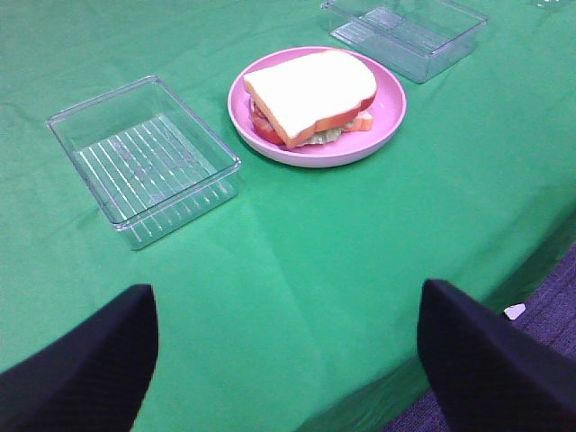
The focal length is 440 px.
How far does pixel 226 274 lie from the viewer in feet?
1.339

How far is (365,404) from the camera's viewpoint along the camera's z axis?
0.366 metres

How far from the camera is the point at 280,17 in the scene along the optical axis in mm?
713

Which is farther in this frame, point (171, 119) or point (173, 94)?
point (171, 119)

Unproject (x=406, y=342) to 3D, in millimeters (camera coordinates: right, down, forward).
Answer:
(98, 120, 366)

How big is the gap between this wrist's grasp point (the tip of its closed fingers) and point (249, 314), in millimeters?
273

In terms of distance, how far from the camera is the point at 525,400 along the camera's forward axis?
0.073 meters

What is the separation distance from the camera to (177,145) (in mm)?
522

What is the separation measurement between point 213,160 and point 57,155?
0.183 meters

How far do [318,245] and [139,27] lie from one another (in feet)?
1.606

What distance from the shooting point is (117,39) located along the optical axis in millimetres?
679

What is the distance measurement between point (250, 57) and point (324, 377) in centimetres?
45.7

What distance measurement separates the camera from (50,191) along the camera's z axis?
0.480 metres

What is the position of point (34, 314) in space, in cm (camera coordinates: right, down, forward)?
(-21.7, 10.2, 38.7)

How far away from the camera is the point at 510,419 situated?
0.254ft

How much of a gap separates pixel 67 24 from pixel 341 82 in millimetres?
476

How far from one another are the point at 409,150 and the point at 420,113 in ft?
0.230

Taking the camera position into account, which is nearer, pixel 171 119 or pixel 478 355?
pixel 478 355

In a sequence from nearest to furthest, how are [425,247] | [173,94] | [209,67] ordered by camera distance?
[425,247] → [173,94] → [209,67]

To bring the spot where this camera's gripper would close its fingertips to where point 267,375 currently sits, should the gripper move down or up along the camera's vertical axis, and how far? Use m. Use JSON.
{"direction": "down", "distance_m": 0.109}

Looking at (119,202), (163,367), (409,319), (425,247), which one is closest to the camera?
(163,367)

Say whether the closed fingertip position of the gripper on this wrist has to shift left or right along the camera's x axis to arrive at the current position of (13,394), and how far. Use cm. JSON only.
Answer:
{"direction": "left", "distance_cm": 4.2}

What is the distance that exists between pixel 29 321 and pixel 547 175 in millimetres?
525

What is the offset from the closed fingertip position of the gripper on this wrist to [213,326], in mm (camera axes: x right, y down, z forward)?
(-61, 78, 256)

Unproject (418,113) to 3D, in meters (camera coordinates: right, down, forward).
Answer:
(0.164, -0.102, 0.551)

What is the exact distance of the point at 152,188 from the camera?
1.567 feet

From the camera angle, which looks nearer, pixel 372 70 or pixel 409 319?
pixel 409 319
